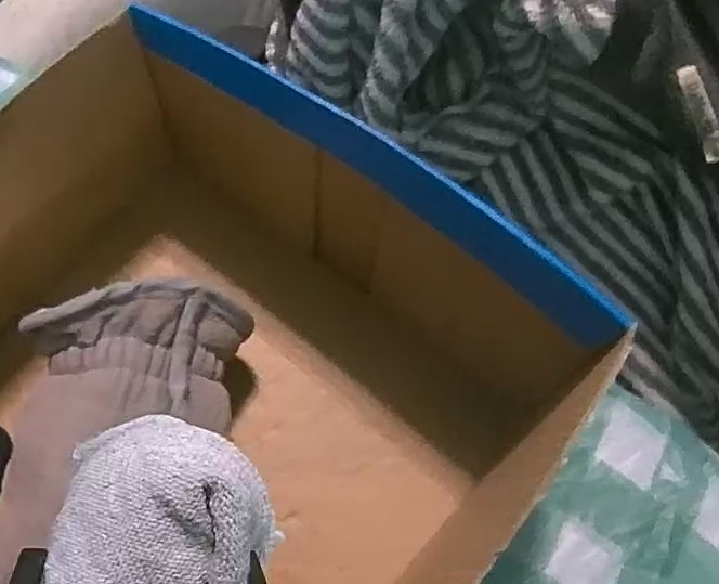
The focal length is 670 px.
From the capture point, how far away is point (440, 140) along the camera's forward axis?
47.4cm

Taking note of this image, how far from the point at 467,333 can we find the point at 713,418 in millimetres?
384

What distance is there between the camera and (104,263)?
311mm

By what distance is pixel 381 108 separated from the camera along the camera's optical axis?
0.445 meters

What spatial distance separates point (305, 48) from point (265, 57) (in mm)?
65

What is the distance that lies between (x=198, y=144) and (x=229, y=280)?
66 mm

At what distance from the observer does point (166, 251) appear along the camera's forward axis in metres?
0.317

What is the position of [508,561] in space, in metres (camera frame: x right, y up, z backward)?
(0.071, -0.112, -0.273)

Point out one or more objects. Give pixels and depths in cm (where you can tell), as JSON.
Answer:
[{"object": "pale grey sock", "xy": [155, 559], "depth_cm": 8.6}, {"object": "grey padded glove", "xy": [133, 377], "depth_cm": 23.2}, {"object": "green checked cloth", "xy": [706, 572]}]

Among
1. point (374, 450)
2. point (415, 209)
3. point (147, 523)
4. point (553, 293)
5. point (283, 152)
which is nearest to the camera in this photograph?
point (147, 523)

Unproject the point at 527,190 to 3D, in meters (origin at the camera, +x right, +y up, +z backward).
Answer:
(0.128, 0.077, -0.486)

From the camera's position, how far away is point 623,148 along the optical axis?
0.448 metres

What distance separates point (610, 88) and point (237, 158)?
26.5 cm

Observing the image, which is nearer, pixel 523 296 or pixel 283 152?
pixel 523 296

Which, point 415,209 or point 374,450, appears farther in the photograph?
point 374,450

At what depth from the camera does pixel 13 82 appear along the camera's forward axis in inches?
14.29

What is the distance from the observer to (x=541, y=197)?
1.586 feet

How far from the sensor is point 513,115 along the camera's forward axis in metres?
0.472
